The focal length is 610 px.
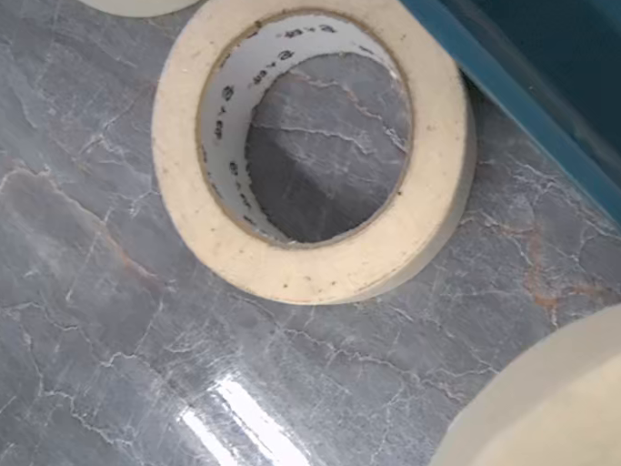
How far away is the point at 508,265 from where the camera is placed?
0.769 feet

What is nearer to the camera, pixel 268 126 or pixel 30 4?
pixel 268 126

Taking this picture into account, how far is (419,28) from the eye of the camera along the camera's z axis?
0.716 ft

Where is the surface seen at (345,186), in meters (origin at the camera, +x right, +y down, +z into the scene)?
(0.017, -0.018, 0.261)

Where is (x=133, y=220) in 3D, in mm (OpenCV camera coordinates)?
(-73, -4, 292)

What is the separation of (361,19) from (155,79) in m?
0.108

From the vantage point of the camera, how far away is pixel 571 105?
0.229 m

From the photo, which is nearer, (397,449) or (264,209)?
(397,449)

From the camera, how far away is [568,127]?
0.226 meters

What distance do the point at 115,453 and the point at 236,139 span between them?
138 mm

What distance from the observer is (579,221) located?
0.226 metres

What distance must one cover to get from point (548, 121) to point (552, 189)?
2.88 inches

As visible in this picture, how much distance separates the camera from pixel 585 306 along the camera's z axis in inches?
8.76

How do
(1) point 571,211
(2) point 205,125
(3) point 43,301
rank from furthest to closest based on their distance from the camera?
(3) point 43,301
(2) point 205,125
(1) point 571,211

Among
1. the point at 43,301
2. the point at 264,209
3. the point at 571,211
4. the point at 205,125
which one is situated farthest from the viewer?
the point at 43,301

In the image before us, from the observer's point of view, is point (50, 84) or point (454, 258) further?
point (50, 84)

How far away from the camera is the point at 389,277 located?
0.703 ft

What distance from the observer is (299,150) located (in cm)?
26.9

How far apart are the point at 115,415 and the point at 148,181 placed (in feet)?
0.316

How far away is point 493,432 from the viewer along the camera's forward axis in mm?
76

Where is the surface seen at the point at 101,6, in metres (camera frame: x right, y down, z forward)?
(-0.083, -0.086, 0.293)

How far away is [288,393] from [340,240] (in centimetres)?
7.5

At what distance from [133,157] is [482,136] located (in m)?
0.152
